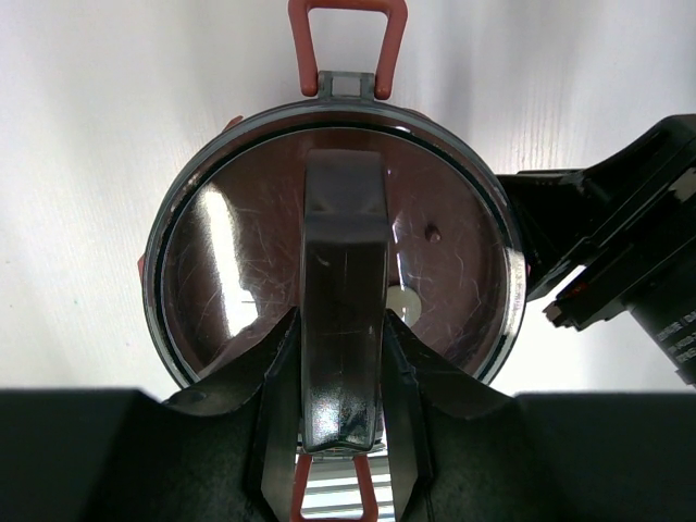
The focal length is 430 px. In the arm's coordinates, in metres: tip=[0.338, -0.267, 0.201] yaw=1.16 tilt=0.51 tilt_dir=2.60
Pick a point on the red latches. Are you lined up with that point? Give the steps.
Red latches: at (346, 33)
Going straight down, the gripper lands at: (344, 319)
Gap right in the image ≈ 0.012 m
Gap up in the image ≈ 0.115 m
Image right, in the arm's axes = (cos(yaw), sin(yaw)) = (cos(1.16), sin(1.16)) = (0.399, 0.917)
Image up, in the arm's axes = (-sin(yaw), cos(yaw)) = (-0.917, 0.399)
Move = gap right × image right + gap up × image up = 0.012 × (0.399, 0.917) + 0.115 × (-0.917, 0.399) = (-0.101, 0.057) m
Goal = tip + move = (0.338, -0.267) + (-0.101, 0.057) = (0.237, -0.210) m
Distance to move = √((-0.101)² + 0.057²) = 0.116 m
Lined up (within 0.02 m)? 0.116 ≥ 0.02, so no
